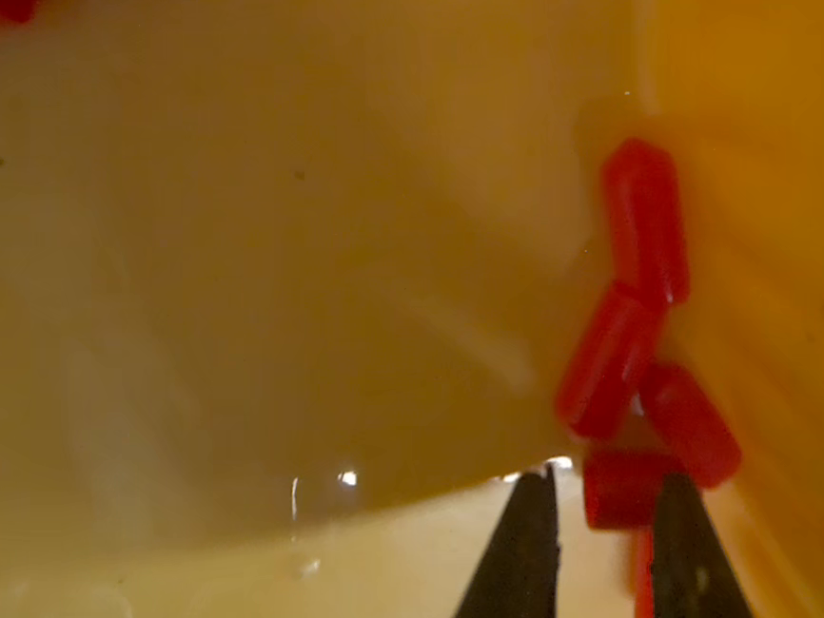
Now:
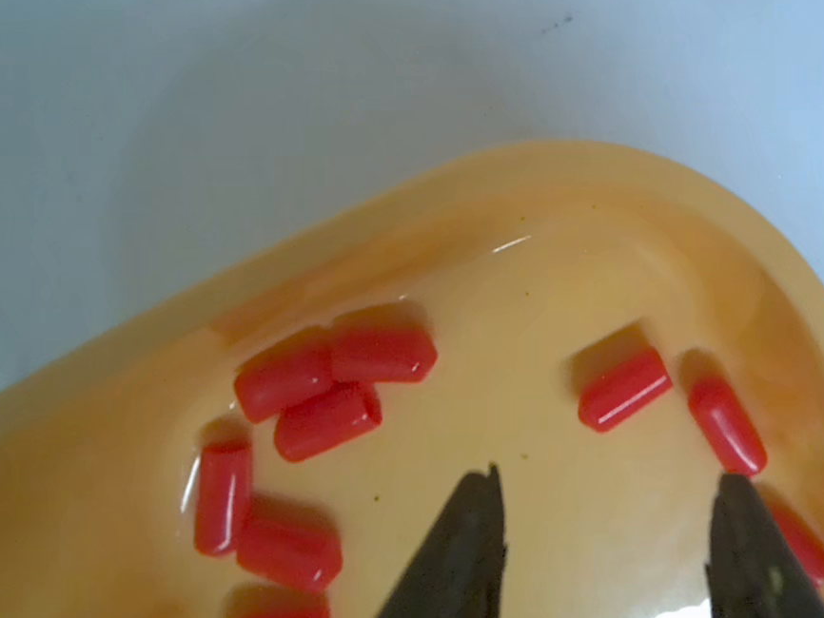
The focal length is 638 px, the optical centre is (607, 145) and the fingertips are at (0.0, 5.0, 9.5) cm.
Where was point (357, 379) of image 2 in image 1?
out of view
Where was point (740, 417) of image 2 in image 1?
[668, 214]
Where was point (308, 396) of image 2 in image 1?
out of view
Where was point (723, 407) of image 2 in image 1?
[647, 187]
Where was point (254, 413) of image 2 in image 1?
out of view
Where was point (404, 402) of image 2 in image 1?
[91, 8]
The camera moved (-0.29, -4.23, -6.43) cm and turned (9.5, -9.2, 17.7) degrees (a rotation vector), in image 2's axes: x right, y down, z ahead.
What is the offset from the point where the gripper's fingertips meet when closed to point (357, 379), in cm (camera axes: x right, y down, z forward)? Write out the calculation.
Same point in image 1: out of view, so can't triangulate
Depth ≈ 15.0 cm
Right of the camera ≈ -5.9 cm
Down from the camera ≈ 5.2 cm
Offset = (right, down, depth) − fingertips = (-5.9, 5.2, 15.0) − (0.0, 5.0, 9.5) = (-5.9, 0.2, 5.5) cm
Would closing now pinch that exact spot? no
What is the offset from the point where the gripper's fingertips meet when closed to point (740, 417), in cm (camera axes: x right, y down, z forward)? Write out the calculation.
Same point in image 1: (668, 214)
Lens distortion: small, but non-square pixels can throw off triangulation
Depth ≈ 15.8 cm
Right of the camera ≈ 3.3 cm
Down from the camera ≈ 6.3 cm
Offset = (right, down, depth) − fingertips = (3.3, 6.3, 15.8) − (0.0, 5.0, 9.5) = (3.3, 1.3, 6.3) cm
Would closing now pinch that exact spot? no
